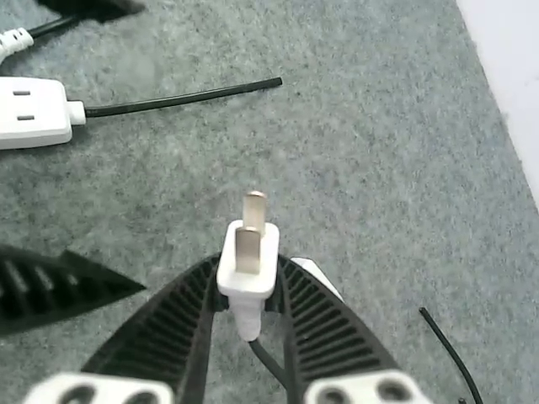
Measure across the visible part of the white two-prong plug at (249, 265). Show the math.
Actual size ≈ 1.7 cm
Endpoints: (220, 260), (276, 271)
Size in the image = √((276 − 220)² + (271 − 260)²) = 57 px
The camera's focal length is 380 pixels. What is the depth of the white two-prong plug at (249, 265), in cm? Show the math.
Depth = focal length × actual size / size in the image = 380 × 1.7 / 57 = 11.3 cm
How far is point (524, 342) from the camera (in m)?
0.34
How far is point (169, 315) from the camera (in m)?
0.09
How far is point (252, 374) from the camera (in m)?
0.23
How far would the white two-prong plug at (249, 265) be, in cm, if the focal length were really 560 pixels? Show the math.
Depth = focal length × actual size / size in the image = 560 × 1.7 / 57 = 16.7 cm
